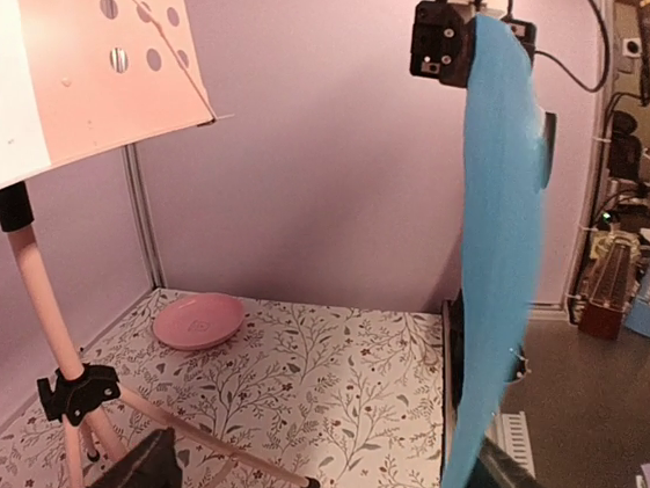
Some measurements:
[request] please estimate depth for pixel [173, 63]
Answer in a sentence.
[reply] The estimated depth of pixel [173, 63] from the camera is 296 millimetres.
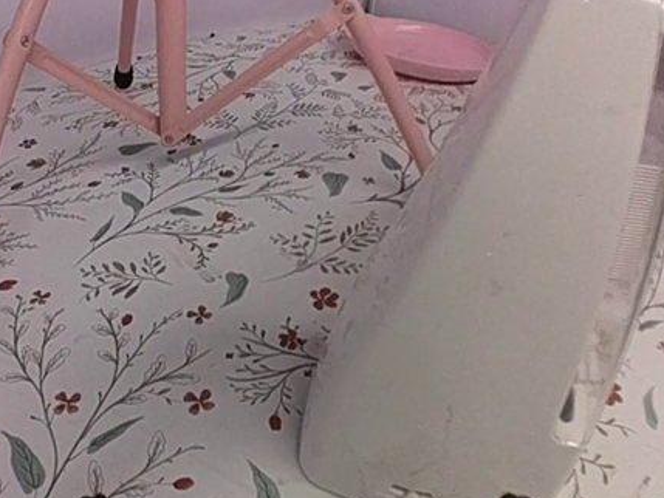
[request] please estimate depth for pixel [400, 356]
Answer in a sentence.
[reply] The estimated depth of pixel [400, 356] from the camera is 157 millimetres.
